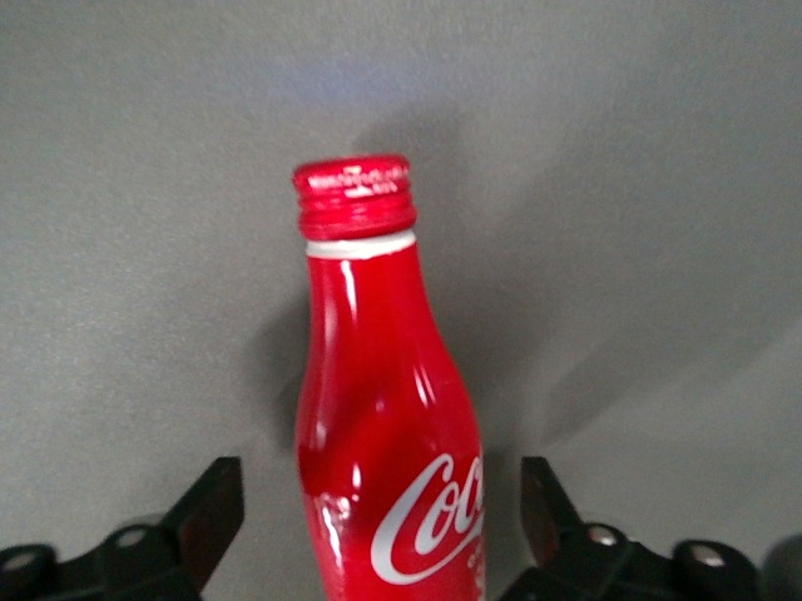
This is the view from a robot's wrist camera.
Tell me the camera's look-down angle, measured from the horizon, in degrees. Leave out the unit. 74
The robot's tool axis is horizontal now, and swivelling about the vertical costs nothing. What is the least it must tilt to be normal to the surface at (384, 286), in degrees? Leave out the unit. 72
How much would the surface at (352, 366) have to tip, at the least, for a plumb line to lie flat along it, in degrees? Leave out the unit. 69
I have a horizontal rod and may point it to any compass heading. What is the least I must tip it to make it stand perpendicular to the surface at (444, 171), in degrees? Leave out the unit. 90
